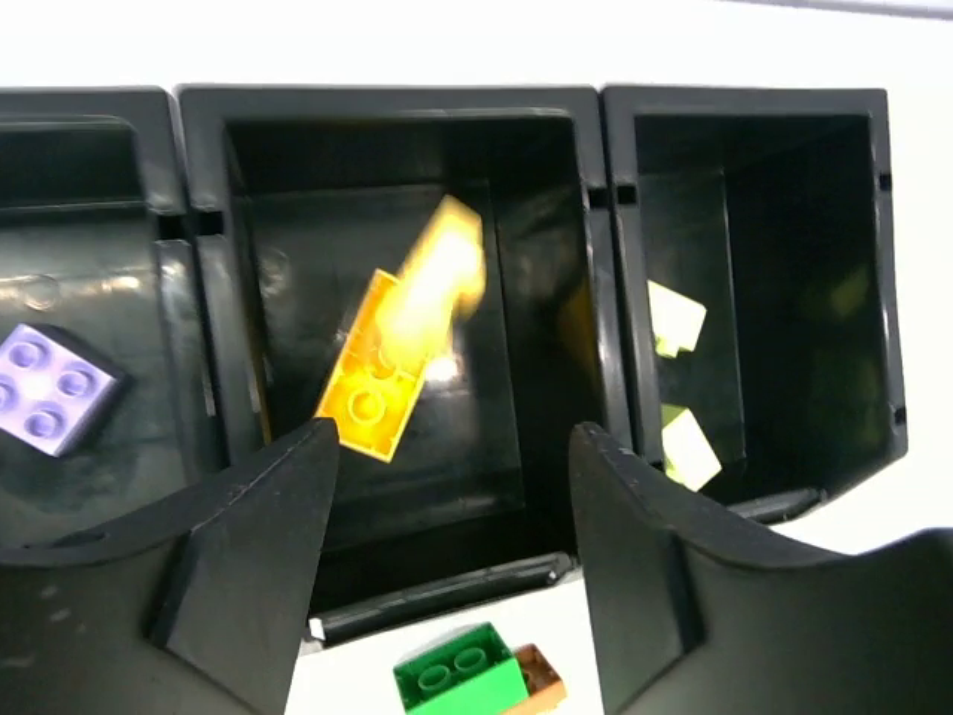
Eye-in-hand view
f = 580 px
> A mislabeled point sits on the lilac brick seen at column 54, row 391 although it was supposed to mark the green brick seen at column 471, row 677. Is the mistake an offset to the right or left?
left
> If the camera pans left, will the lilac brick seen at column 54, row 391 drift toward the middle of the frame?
yes
